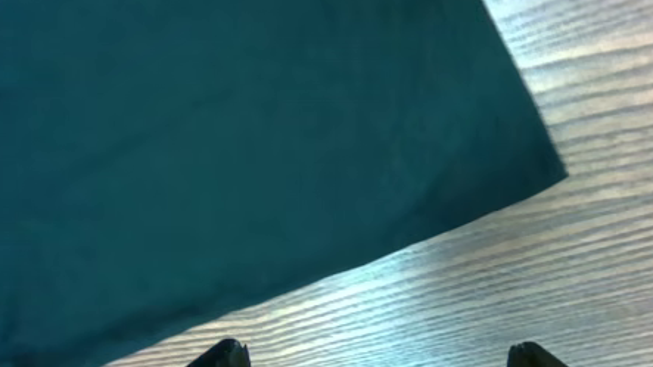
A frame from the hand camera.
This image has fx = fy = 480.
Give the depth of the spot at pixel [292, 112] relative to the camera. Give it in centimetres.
~24.3 cm
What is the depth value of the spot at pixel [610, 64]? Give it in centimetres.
~20.3 cm
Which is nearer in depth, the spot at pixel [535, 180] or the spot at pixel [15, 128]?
The spot at pixel [535, 180]
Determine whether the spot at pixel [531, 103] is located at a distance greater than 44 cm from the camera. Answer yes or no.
No
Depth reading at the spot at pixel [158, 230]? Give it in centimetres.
~26.7 cm
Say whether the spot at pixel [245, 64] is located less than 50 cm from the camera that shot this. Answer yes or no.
Yes
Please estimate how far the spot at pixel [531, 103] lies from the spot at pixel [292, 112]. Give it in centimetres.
~11.5 cm
